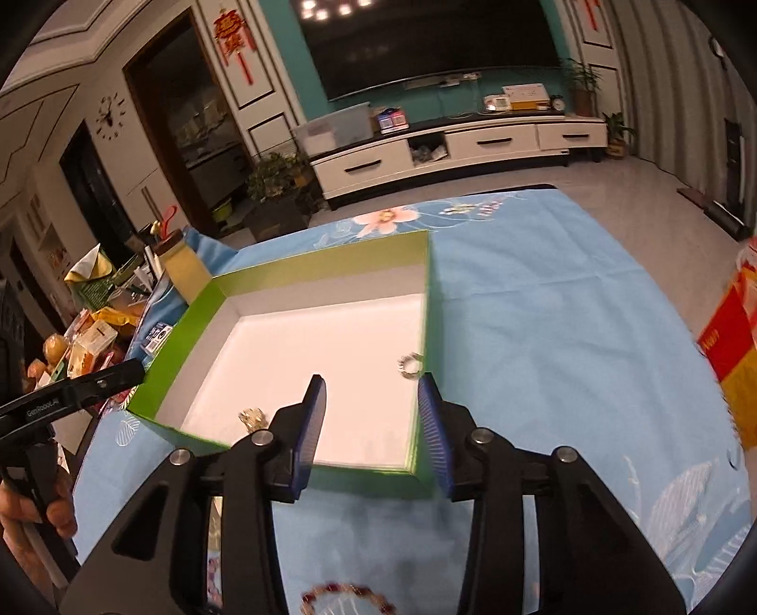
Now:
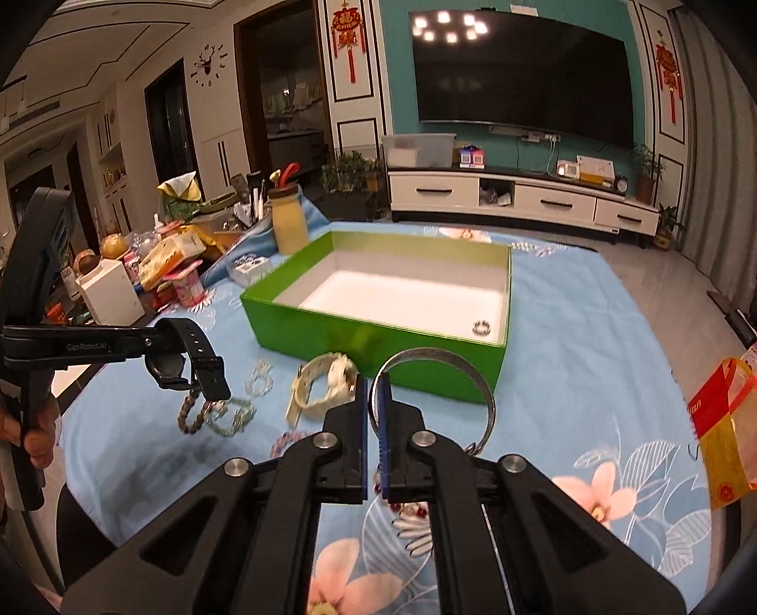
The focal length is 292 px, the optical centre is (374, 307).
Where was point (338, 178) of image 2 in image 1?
[264, 184]
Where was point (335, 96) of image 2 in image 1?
[237, 104]
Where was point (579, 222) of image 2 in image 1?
[524, 153]
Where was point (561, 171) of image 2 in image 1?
[490, 107]
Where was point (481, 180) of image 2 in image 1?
[409, 140]
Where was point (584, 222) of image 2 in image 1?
[529, 151]
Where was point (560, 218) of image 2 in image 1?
[503, 155]
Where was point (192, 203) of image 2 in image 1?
[104, 278]
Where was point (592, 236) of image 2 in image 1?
[542, 163]
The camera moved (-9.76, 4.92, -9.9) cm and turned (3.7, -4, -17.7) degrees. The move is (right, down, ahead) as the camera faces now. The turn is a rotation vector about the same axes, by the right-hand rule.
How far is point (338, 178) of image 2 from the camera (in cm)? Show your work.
In image 1: (264, 184)
Lens distortion: too large to triangulate
Depth by eye: about 201.6 cm
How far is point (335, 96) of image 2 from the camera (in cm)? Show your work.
In image 1: (237, 104)
Lens distortion: too large to triangulate
Depth by eye: about 183.0 cm
